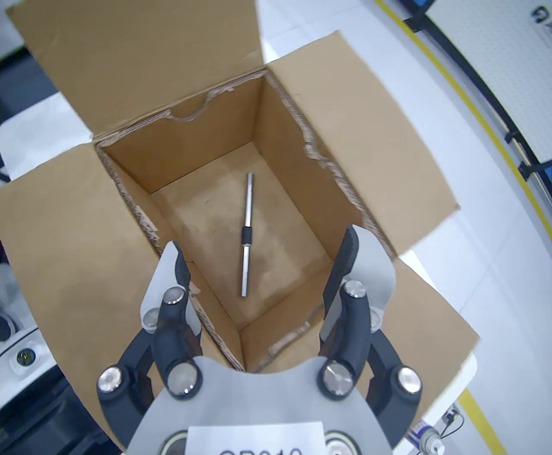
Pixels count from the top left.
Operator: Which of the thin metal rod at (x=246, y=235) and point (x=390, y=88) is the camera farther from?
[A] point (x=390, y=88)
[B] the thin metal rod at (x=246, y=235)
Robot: [A] point (x=390, y=88)
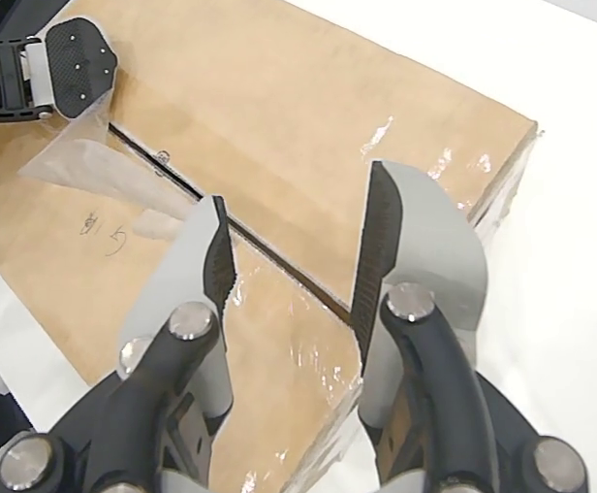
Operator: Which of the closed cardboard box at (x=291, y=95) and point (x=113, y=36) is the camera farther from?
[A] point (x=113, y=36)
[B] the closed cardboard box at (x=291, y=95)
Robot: [A] point (x=113, y=36)
